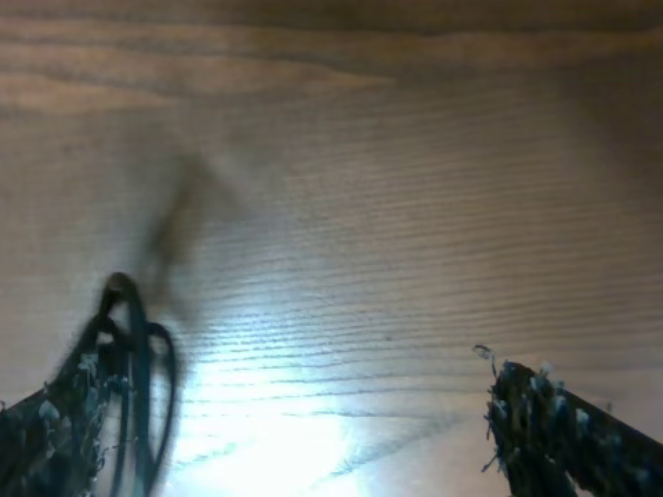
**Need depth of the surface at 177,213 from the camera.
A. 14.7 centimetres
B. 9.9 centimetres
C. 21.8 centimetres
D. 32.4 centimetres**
C.

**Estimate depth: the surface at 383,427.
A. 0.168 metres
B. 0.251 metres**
B.

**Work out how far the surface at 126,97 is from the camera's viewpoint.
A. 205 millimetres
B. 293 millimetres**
A.

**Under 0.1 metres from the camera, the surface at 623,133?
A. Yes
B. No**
B.

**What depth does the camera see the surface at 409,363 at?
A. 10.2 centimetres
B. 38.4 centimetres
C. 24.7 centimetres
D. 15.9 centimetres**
C.

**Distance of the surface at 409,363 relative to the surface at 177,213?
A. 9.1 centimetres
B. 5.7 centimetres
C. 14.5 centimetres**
C.

